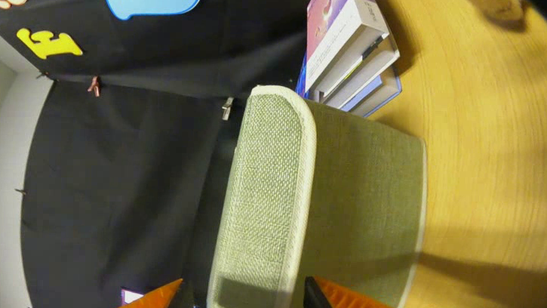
Next: the green fabric storage box at (317, 217) or the point at (401, 164), which is closer to the camera? It may not be in the frame, in which case answer "can't see it". the green fabric storage box at (317, 217)
